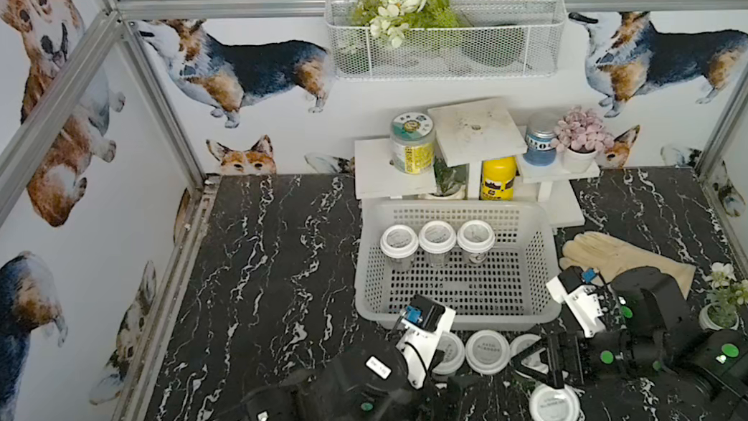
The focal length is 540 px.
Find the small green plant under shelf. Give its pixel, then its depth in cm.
(450, 179), 112.1 cm
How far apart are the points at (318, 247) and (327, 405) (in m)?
0.657
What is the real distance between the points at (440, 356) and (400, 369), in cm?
20.0
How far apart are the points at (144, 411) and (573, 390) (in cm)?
72.4
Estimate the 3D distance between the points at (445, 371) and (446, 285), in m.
0.210
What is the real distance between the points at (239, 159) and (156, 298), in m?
0.355
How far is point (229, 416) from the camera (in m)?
0.482
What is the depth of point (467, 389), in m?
0.586
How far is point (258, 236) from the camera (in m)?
1.135
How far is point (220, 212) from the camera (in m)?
1.173
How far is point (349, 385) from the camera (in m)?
0.459
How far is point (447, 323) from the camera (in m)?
0.585
